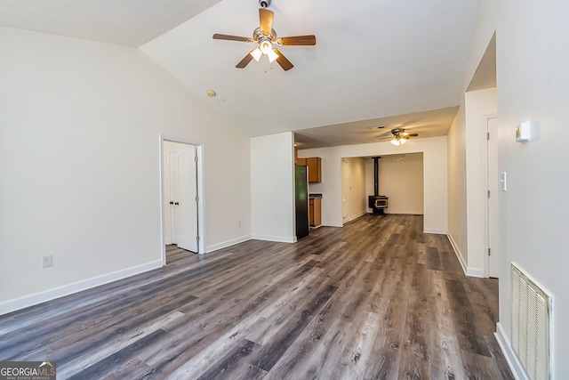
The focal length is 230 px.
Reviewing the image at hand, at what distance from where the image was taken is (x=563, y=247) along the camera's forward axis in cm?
103

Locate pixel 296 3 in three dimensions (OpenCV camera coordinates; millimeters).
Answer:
(128, -1992, 2500)

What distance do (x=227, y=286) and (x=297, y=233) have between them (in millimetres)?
2788

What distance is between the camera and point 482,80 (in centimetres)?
271

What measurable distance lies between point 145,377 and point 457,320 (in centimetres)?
258

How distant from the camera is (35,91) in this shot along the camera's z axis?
2641 millimetres

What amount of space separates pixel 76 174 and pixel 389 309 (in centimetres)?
397

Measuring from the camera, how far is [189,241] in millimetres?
4746

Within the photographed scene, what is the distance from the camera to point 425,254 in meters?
4.23

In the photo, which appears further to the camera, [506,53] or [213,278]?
[213,278]

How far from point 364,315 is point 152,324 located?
2019 mm

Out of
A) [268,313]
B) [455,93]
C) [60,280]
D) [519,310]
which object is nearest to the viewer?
[519,310]

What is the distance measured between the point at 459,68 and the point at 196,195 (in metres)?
4.56

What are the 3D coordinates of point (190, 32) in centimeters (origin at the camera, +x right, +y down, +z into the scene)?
(-122, -205, 306)

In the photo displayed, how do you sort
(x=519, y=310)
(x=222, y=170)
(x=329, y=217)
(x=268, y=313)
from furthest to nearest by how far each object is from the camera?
(x=329, y=217)
(x=222, y=170)
(x=268, y=313)
(x=519, y=310)

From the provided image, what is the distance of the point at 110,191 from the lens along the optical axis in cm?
324

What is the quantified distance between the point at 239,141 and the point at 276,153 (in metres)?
0.91

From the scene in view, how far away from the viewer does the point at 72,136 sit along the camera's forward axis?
2906 millimetres

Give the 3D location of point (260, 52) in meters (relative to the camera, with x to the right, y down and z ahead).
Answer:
(-0.25, -1.44, 2.44)

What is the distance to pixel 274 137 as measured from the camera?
18.1 feet

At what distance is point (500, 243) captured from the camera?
1.92m

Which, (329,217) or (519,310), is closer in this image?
(519,310)

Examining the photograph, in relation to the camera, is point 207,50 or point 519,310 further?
point 207,50
